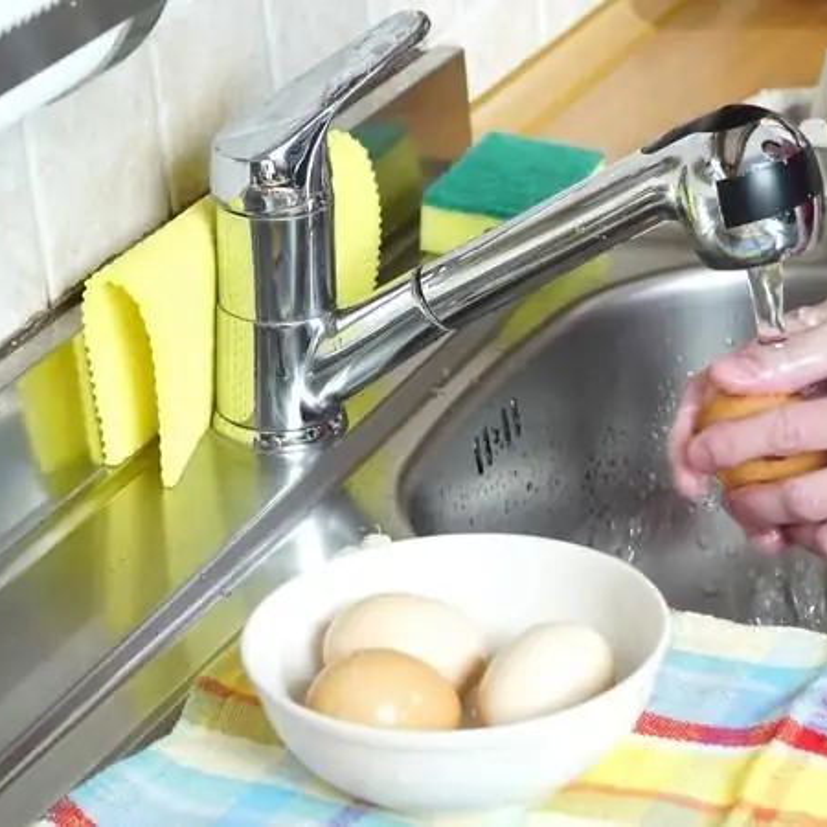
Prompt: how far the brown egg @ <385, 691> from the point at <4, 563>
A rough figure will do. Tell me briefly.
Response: Around 0.3 m.

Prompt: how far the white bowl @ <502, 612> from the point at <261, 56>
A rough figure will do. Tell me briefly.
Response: Around 0.4 m.

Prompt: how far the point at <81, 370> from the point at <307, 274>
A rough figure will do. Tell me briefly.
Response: Around 0.1 m.

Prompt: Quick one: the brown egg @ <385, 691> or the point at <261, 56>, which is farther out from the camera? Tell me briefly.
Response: The point at <261, 56> is the more distant one.

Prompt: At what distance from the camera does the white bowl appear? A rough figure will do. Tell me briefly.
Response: I'd estimate 1.2 m.

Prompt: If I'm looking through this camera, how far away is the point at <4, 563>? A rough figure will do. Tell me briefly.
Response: Roughly 1.3 m.

